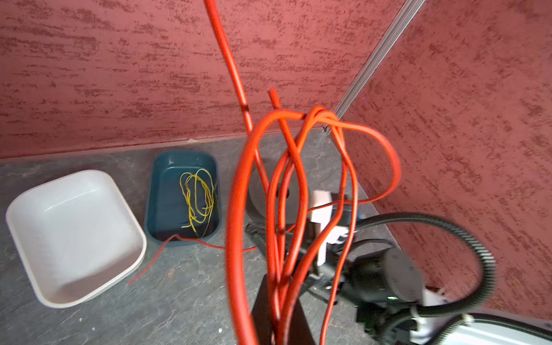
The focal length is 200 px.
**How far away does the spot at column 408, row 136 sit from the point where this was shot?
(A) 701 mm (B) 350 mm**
A

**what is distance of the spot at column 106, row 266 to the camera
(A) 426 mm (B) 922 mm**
A

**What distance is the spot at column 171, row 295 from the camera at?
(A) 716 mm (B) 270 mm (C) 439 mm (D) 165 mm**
C

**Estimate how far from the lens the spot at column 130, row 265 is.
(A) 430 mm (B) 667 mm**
A

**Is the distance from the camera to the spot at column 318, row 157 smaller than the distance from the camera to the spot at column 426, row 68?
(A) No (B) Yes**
A

